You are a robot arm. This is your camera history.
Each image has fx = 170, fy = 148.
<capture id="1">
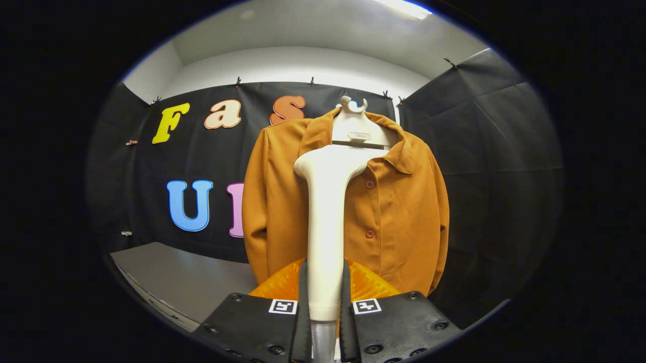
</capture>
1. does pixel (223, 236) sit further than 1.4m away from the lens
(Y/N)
N
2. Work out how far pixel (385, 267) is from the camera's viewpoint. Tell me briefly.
Roughly 0.26m from the viewpoint.
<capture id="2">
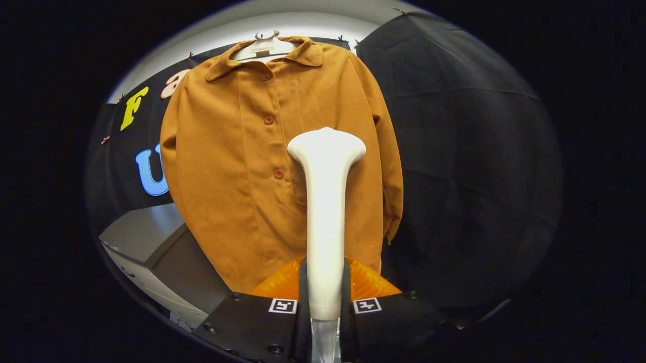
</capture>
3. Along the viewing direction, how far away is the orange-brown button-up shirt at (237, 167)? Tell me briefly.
Close to 0.23m.
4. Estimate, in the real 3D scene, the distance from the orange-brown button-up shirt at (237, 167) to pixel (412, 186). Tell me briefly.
My estimate is 0.65m.
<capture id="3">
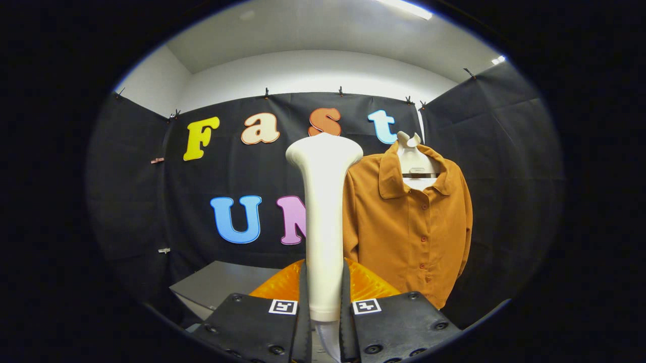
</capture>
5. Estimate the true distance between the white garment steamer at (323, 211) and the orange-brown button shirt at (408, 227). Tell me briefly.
0.32m
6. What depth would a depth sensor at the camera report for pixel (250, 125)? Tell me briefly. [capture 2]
Somewhere near 0.22m.
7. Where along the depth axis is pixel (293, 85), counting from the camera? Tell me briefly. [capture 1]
Depth: 0.85m.
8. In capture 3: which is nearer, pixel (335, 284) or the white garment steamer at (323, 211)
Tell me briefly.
Going with pixel (335, 284).
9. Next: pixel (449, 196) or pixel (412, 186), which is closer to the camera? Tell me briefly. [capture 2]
Pixel (449, 196) is closer.
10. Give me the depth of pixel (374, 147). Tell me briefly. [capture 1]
0.32m from the camera.
